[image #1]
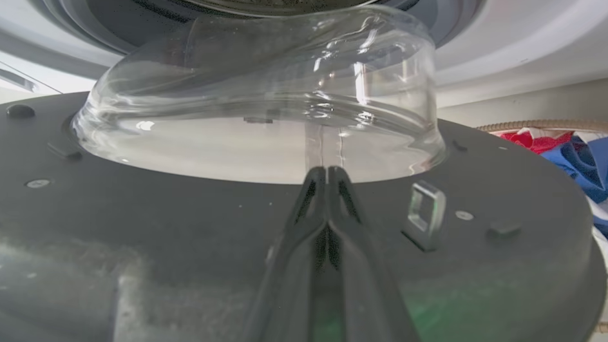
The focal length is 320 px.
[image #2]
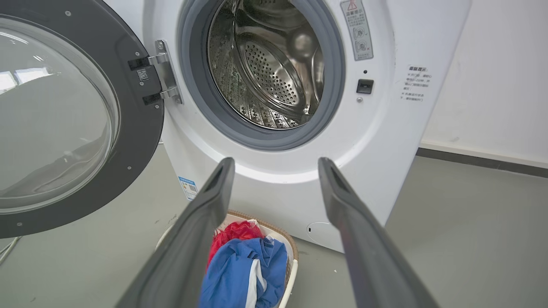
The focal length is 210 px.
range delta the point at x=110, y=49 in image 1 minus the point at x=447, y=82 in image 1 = -9.8 cm
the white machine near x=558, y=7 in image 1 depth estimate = 21.3 cm
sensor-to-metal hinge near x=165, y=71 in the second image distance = 46.6 cm
